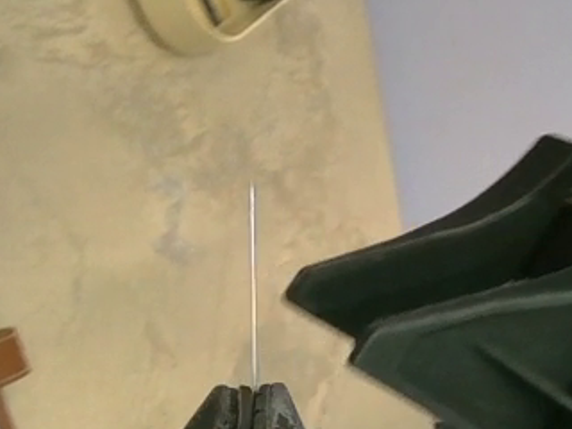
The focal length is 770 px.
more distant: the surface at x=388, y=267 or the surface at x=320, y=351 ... The surface at x=320, y=351.
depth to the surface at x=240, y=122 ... 56.5 centimetres.
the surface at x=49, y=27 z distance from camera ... 42.4 centimetres.
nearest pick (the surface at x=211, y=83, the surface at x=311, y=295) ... The surface at x=311, y=295.
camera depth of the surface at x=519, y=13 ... 72.6 centimetres.
